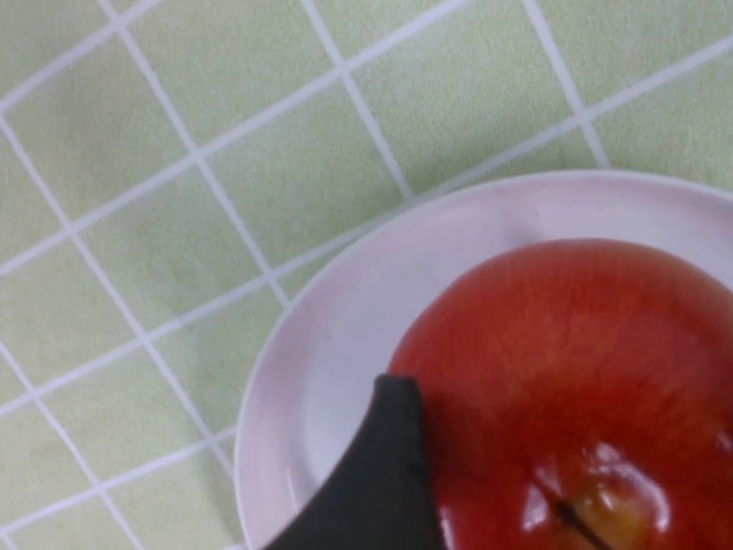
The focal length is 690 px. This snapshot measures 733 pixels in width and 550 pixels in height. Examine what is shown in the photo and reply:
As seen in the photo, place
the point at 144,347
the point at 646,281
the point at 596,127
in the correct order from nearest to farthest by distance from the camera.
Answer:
the point at 646,281 → the point at 596,127 → the point at 144,347

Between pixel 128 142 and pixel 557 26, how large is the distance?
0.120m

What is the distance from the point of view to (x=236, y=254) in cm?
20.4

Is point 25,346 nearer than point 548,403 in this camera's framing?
No

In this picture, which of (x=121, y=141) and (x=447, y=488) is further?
(x=121, y=141)

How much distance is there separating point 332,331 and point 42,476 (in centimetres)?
12.3

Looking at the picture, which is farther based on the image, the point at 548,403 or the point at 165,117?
the point at 165,117

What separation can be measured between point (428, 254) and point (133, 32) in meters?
0.100

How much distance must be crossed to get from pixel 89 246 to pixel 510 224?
12.5cm

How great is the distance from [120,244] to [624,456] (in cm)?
16.2

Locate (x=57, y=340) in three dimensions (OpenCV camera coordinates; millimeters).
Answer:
(-98, 16, 225)

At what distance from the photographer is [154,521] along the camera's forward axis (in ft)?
0.792

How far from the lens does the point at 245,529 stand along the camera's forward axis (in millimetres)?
211

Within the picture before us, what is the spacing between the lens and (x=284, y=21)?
0.181 meters

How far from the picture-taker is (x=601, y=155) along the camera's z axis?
0.178 m

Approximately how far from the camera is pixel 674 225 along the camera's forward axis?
6.79 inches

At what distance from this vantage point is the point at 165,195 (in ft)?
0.665

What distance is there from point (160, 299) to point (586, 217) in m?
0.126

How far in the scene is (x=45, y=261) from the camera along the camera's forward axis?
0.217 meters

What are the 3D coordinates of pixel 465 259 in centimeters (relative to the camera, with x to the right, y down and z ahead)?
(2.8, -0.8, 18.8)

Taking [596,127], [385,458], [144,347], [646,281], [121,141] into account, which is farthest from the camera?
[144,347]

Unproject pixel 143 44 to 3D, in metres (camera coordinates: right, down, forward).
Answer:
(-0.059, -0.067, 0.190)

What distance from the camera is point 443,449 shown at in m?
0.102
